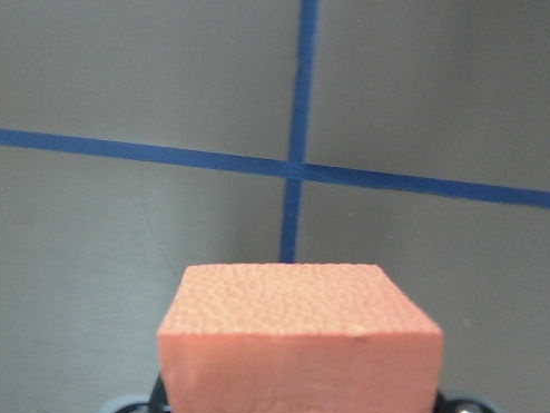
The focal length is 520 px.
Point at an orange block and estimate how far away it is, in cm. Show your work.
Location: (302, 367)
Edges: (165, 385), (436, 385)
Size in pixels = 436 - 165 = 271 px
True size ≈ 5.6 cm
Distance = focal length * true size / size in pixels = 520 * 5.6 / 271 = 10.7 cm
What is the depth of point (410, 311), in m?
0.116
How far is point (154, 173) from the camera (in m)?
0.299
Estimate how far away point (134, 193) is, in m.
0.301
